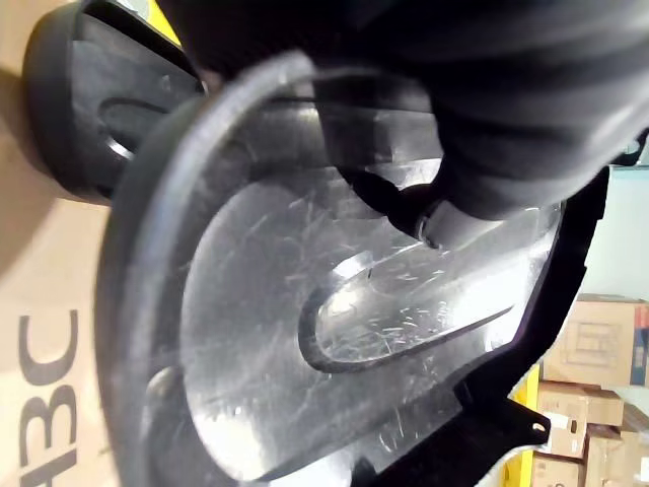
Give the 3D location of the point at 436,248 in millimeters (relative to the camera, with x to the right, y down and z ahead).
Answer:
(39, -5, 114)

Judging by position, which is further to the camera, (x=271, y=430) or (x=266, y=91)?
(x=271, y=430)

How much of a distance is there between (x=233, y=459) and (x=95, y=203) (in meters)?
0.226

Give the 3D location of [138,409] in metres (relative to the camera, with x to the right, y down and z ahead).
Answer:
(-0.044, 0.034, 0.073)

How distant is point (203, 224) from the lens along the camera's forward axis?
85 millimetres

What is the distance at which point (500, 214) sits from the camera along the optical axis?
84 millimetres

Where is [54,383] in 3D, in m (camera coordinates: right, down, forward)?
(-0.197, 0.088, 0.227)

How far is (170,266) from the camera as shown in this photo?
7.9 cm

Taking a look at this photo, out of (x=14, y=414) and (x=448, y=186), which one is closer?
(x=448, y=186)

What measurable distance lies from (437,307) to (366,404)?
2.56 inches

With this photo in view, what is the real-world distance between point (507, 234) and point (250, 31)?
196 mm

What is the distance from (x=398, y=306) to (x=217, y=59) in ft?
0.411

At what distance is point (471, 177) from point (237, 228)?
0.213 ft

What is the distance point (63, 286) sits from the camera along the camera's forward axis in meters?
0.229

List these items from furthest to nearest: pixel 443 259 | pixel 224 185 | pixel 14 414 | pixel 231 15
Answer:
pixel 14 414 > pixel 443 259 > pixel 224 185 > pixel 231 15

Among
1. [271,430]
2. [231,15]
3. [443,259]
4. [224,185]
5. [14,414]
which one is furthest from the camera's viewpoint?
[14,414]

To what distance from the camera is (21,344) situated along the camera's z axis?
0.683 ft

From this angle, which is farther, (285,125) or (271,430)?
(271,430)

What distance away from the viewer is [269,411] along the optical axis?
0.118 m

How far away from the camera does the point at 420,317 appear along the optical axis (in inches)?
6.68

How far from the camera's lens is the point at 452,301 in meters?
0.185

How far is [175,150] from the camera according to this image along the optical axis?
6.5 centimetres

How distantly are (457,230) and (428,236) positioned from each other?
0.013 meters
